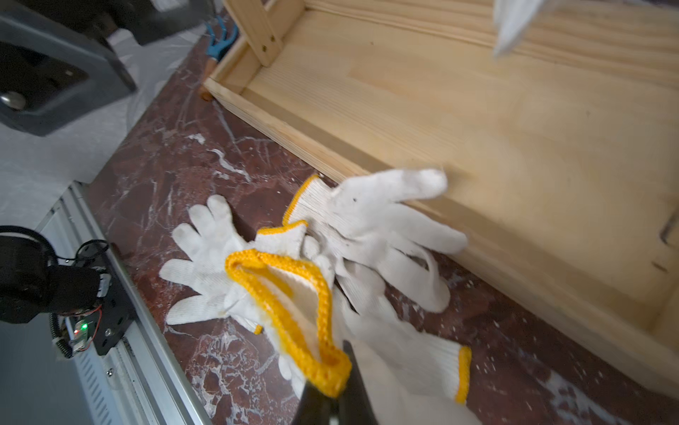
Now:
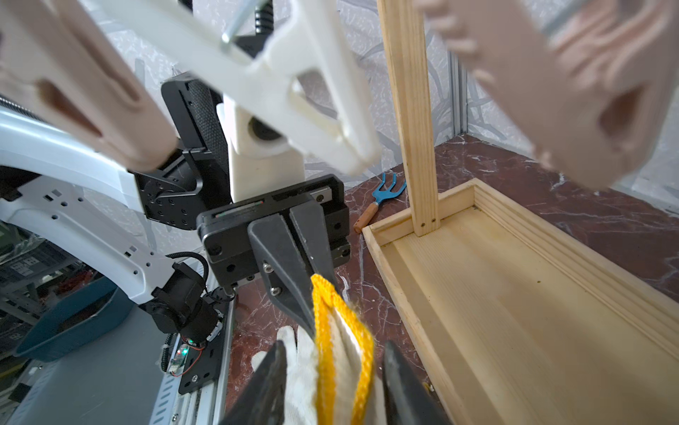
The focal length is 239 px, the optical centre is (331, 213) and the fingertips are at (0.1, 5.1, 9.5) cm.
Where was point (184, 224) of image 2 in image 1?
out of view
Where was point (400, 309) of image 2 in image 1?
[277, 134]
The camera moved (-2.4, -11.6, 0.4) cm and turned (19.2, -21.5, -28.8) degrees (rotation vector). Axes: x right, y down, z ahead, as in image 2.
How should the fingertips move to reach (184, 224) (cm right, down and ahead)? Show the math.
Match in image 1: out of view, so can't triangulate
Depth: about 23.4 cm
Right of the camera: about -14.5 cm
Down from the camera: about 0.9 cm
From the fingertips = (right, down, depth) - fingertips = (-14.5, 0.9, 23.4) - (0.1, 5.1, 9.5) = (-14.6, -4.2, 13.9) cm
If I closed now, would that point be between the fingertips? no
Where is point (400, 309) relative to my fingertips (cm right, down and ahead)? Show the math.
Match in image 1: (277, 134)
Lens distortion: small, but non-square pixels can throw off triangulation
Depth: about 32.3 cm
Right of the camera: about 9.3 cm
Down from the camera: about 12.1 cm
From the fingertips = (right, down, depth) - fingertips = (9.3, 12.1, 32.3) - (0.1, 5.1, 9.5) = (9.2, 7.0, 22.8) cm
If I closed now, would that point be between the fingertips? no
